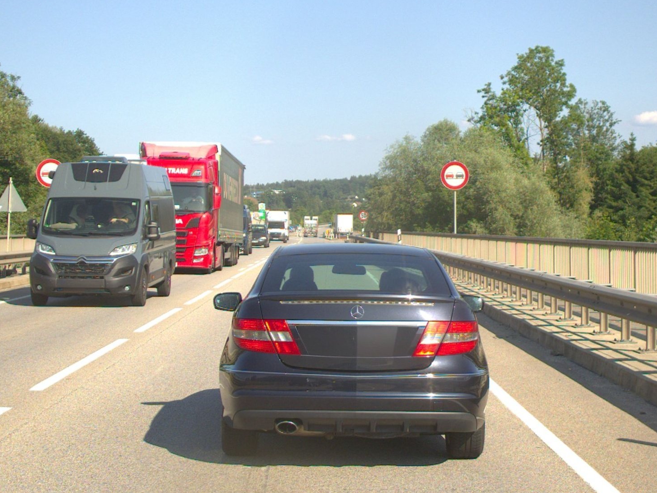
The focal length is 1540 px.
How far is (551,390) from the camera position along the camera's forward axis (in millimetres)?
14231

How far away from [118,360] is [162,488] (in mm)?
8298

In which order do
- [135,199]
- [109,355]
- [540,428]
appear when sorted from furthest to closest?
[135,199]
[109,355]
[540,428]

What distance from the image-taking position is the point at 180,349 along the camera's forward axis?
18.4 m

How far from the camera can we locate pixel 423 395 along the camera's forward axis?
8617 millimetres

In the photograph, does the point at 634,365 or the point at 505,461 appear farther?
the point at 634,365

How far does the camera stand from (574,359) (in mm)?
17458

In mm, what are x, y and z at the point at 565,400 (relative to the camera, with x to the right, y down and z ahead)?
(2061, 1330, 13407)

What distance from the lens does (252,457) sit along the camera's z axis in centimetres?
911

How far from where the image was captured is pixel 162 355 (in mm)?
17715

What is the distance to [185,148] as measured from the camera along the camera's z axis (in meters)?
48.2

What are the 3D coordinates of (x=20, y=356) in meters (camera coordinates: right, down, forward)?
(-3.45, 1.22, 17.26)

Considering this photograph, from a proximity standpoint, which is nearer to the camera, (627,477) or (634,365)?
(627,477)

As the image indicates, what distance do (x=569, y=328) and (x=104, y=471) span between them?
11.4 meters

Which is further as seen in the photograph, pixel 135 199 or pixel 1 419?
pixel 135 199

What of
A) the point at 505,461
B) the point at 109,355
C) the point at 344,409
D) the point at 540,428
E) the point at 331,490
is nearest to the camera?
the point at 344,409

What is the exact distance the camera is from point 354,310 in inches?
340

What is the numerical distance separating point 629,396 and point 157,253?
51.5ft

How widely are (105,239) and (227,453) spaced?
19.3 meters

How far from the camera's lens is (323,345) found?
8367 mm

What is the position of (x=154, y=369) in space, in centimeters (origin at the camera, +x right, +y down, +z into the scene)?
(-179, 127, 1589)

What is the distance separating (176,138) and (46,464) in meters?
40.0

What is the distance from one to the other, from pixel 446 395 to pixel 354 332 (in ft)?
2.04
